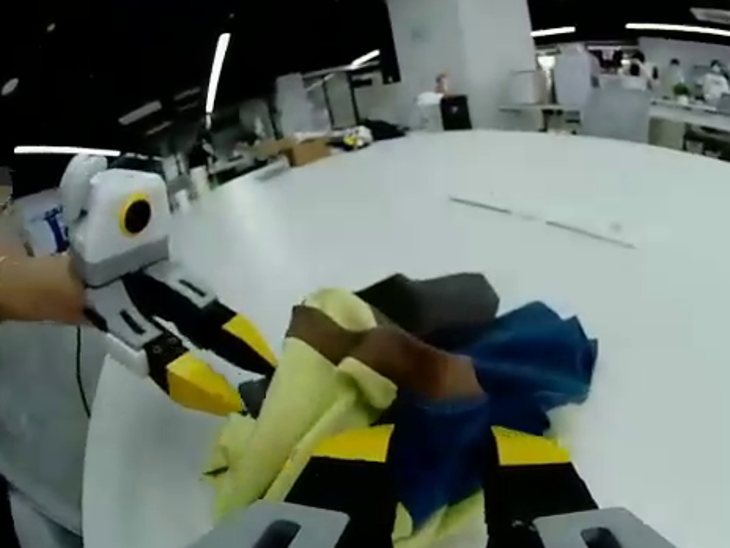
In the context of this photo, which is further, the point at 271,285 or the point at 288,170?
the point at 288,170

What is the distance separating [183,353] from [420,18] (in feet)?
10.916

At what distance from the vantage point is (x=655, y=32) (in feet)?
9.736

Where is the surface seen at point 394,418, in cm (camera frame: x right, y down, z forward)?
(0.9, 5.5, 11.9)

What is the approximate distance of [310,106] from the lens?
5.344 meters

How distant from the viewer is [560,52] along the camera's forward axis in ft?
5.354

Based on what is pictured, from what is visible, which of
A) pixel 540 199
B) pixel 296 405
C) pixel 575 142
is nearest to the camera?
pixel 296 405

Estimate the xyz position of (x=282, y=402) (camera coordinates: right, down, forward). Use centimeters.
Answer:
(-3.2, 4.7, 11.6)

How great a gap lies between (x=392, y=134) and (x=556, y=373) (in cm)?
142.4

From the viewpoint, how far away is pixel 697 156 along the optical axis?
0.450 metres

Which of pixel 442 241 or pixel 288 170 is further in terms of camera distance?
pixel 288 170

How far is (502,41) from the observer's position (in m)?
2.295

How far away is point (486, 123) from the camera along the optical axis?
8.299 ft

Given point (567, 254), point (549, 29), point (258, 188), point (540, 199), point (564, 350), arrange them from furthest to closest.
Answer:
point (549, 29)
point (258, 188)
point (540, 199)
point (567, 254)
point (564, 350)

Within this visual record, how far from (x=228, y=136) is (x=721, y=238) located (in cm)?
587.3

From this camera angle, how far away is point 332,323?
0.454ft

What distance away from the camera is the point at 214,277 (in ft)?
1.508

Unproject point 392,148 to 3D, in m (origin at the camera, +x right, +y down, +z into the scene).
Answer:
(0.085, -0.439, 1.116)

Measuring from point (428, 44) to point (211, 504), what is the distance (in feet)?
10.795

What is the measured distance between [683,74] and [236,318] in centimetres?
694.0

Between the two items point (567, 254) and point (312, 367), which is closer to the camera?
point (312, 367)

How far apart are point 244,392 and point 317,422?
67mm

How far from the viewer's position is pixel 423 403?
0.386 feet
